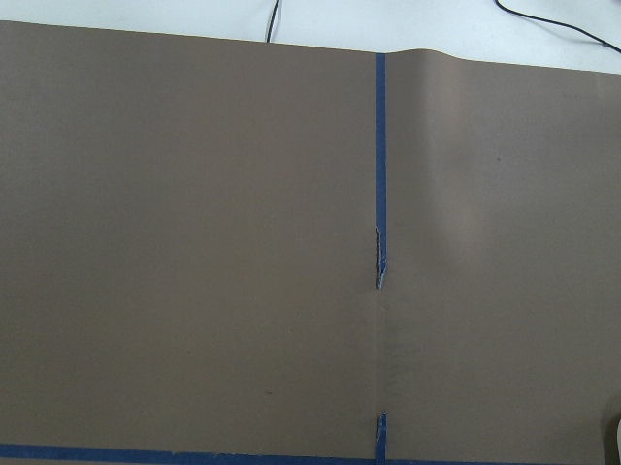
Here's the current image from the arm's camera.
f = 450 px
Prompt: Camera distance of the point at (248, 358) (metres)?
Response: approx. 0.388 metres

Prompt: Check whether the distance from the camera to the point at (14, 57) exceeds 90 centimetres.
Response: no

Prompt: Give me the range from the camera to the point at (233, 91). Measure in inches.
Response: approx. 18.2 inches

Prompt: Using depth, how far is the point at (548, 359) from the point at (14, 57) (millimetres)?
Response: approx. 596 millimetres

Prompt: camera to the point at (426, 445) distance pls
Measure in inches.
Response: approx. 14.8 inches

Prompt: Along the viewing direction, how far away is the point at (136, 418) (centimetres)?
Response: approx. 36.9 centimetres

